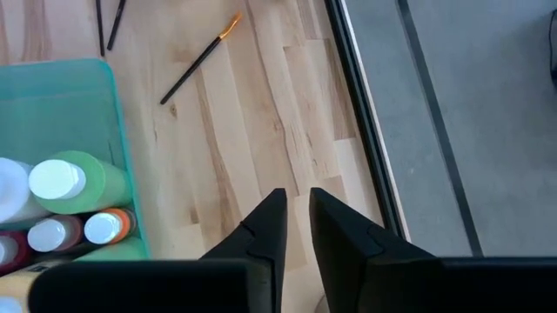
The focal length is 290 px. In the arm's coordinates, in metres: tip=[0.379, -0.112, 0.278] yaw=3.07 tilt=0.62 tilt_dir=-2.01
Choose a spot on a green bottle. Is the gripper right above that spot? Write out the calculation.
Green bottle: at (78, 185)
Where the gripper would land: (231, 212)
Gap right in the image ≈ -0.125 m
Gap up in the image ≈ 0.015 m
Image right, in the arm's axes = (cos(yaw), sin(yaw)) = (cos(3.07), sin(3.07)) = (-0.997, 0.072)
Image up, in the arm's axes = (-sin(yaw), cos(yaw)) = (-0.072, -0.997)
Move = gap right × image right + gap up × image up = -0.125 × (-0.997, 0.072) + 0.015 × (-0.072, -0.997) = (0.124, -0.024) m
Goal = tip + move = (0.379, -0.112) + (0.124, -0.024) = (0.503, -0.136) m
Distance to move = √(0.124² + (-0.024)²) = 0.126 m
Lined up (within 0.02 m)? 0.126 ≥ 0.02, so no
